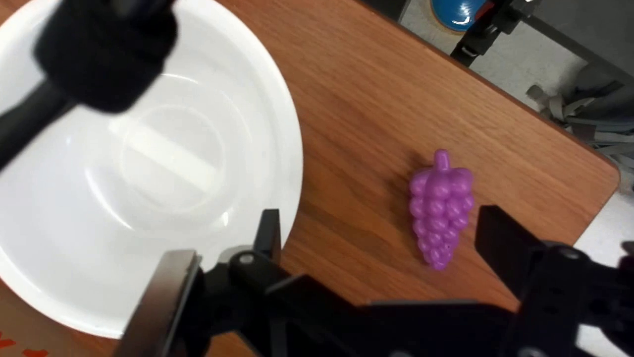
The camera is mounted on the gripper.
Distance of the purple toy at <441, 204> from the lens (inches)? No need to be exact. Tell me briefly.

From the viewpoint of this photo, the purple toy at <441, 204> is 9 in away.

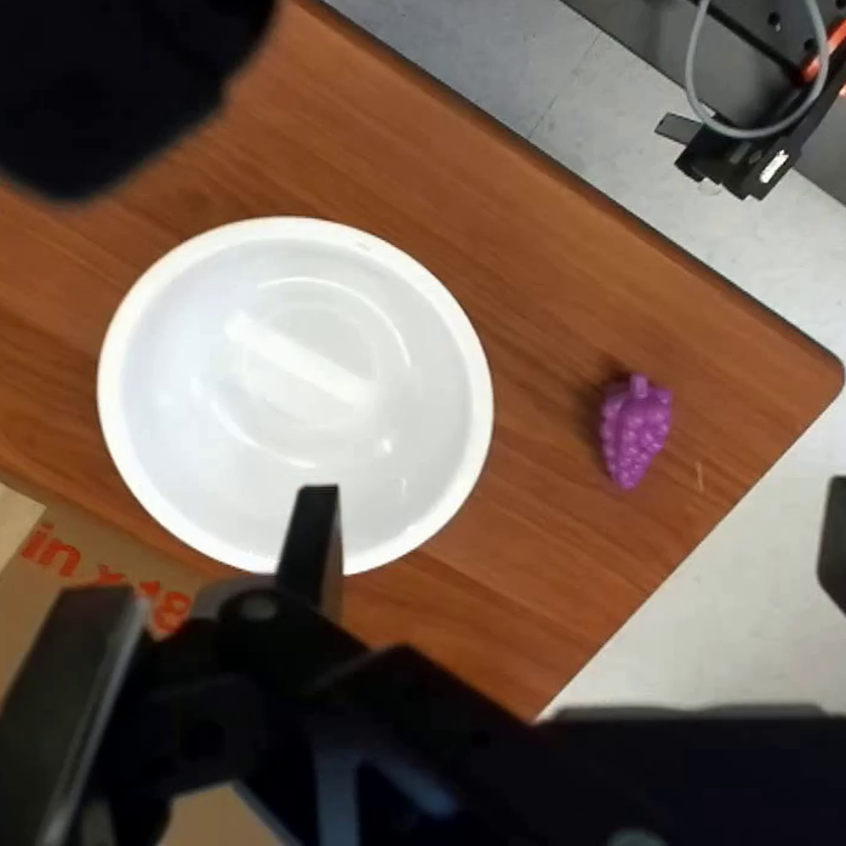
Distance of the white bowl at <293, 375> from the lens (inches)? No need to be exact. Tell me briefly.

From the viewpoint of this photo, the white bowl at <293, 375> is 21 in away.

